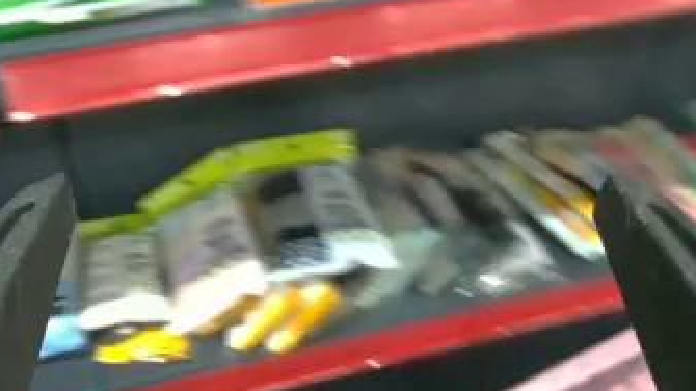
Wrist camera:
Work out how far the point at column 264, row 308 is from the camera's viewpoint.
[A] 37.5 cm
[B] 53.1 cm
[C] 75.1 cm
C

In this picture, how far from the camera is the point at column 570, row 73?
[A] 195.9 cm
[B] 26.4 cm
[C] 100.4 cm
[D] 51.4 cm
C

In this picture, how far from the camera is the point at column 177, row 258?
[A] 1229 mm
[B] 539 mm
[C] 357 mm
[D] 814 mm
D

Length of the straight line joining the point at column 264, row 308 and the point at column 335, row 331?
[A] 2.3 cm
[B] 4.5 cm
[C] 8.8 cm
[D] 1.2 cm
C

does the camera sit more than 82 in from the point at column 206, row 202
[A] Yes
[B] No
B

